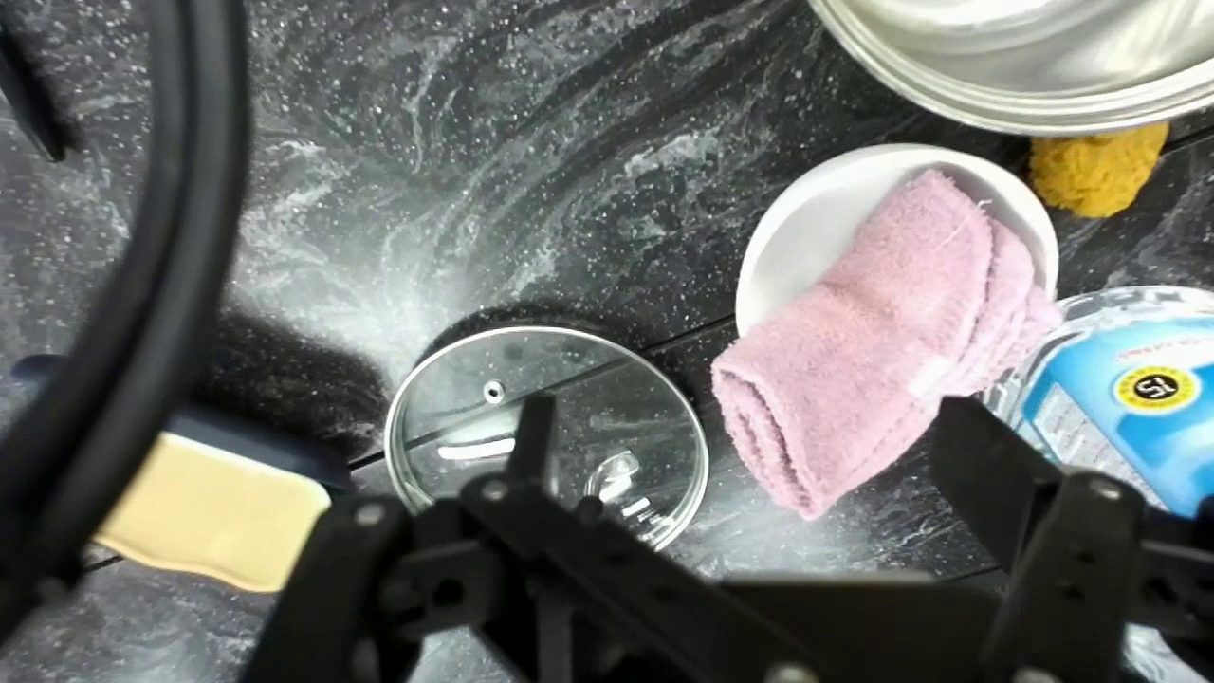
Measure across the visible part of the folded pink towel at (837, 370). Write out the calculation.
Physical size: about 13.3 cm
Edges: (737, 450), (1013, 232)
Apparent size = sqrt((1013 - 737)^2 + (450 - 232)^2) = 352 px
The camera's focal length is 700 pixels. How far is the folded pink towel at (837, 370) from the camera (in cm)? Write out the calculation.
Distance from the camera = focal length * physical size / apparent size = 700 * 13.3 / 352 = 26.4 cm
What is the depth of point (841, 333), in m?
0.283
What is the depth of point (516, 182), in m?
0.301
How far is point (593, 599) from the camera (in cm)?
8.5
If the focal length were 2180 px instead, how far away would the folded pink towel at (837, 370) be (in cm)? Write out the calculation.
Distance from the camera = focal length * physical size / apparent size = 2180 * 13.3 / 352 = 82.4 cm
